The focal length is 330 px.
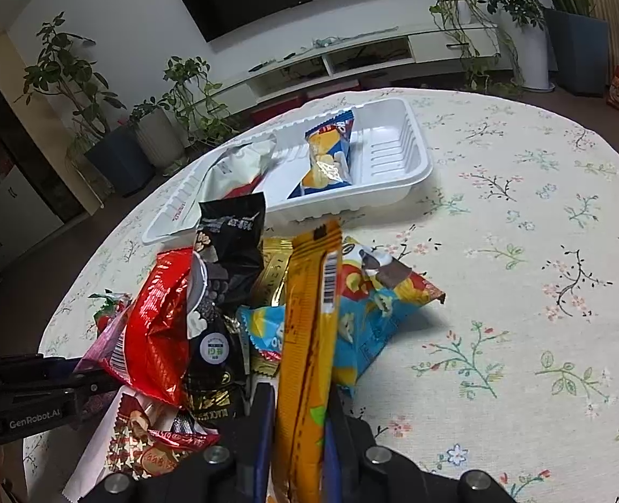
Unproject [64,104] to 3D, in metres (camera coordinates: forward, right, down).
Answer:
(1.921, -1.906, -1.300)

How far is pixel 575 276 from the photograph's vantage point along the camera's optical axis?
5.49 inches

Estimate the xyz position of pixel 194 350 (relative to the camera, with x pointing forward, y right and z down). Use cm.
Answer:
(13.8, -5.2, 4.4)

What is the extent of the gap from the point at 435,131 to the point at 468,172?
92 mm

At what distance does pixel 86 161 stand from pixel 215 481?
9.391 feet

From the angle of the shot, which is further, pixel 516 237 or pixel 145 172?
pixel 145 172

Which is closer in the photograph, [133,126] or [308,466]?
[308,466]

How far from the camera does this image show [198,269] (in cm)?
15.5

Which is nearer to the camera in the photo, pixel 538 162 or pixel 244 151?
pixel 538 162

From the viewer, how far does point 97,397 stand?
0.169 m

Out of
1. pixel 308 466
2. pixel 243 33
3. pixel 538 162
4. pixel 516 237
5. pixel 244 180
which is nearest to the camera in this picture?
pixel 308 466

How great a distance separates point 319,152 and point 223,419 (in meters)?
0.213

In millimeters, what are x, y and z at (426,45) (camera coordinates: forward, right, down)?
(1402, 605, -1102)

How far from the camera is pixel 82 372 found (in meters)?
0.164

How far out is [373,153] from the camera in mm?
300

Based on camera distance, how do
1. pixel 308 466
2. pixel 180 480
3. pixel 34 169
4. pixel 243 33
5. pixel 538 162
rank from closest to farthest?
pixel 180 480 < pixel 308 466 < pixel 538 162 < pixel 243 33 < pixel 34 169

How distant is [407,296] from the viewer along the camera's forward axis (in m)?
0.142

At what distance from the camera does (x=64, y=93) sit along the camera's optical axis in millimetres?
1736

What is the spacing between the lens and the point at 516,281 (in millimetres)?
152

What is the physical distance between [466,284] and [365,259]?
6.1 centimetres

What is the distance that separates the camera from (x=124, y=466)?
0.397 feet

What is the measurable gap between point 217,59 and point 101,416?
7.295ft

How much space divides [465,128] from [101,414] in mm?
409
